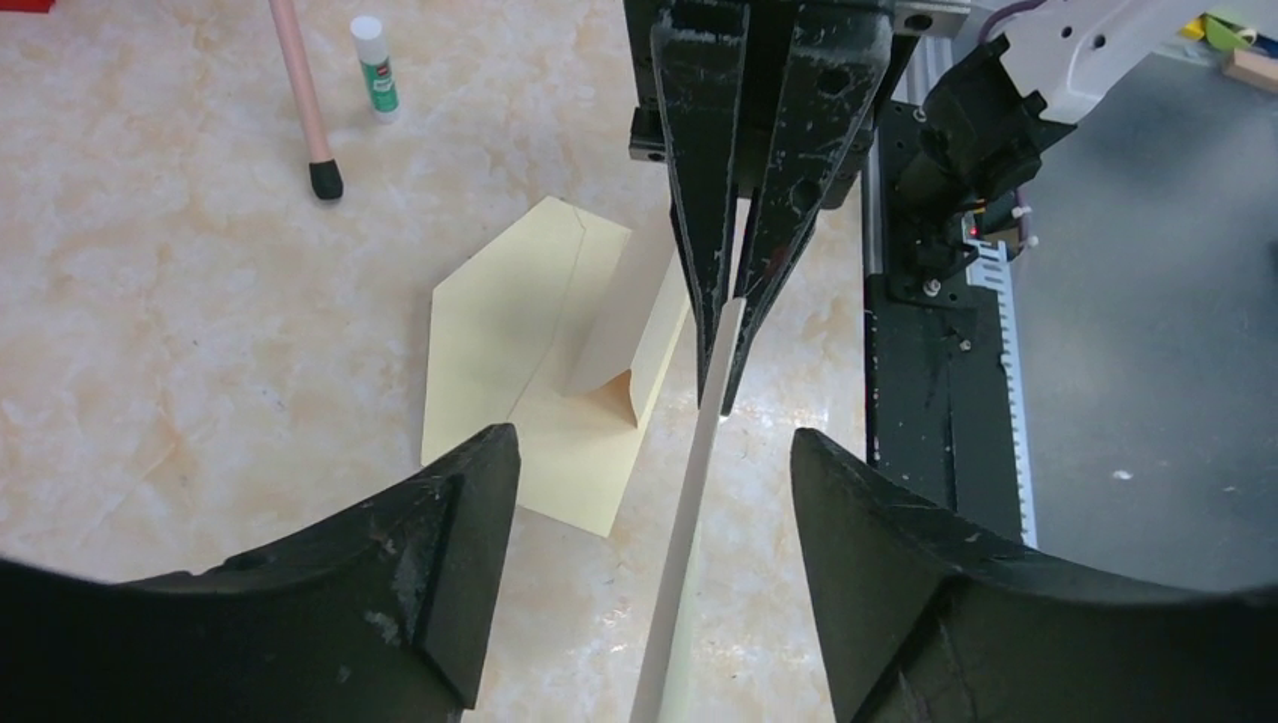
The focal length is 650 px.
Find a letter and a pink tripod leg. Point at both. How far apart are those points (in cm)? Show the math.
Letter: pixel (513, 347), depth ≈ 44.7 cm
Pink tripod leg: pixel (302, 91), depth ≈ 41.7 cm
Offset across the image ≈ 21.1 cm
Depth offset = 44.7 - 41.7 = 3.0 cm
Distance = √(offset across the image² + depth offset²) = √(21.1² + 3.0²) = 21.3 cm
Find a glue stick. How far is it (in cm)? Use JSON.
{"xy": [373, 64], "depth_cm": 43.0}
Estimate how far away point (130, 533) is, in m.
0.367
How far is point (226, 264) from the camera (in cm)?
42.7
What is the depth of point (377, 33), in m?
0.414
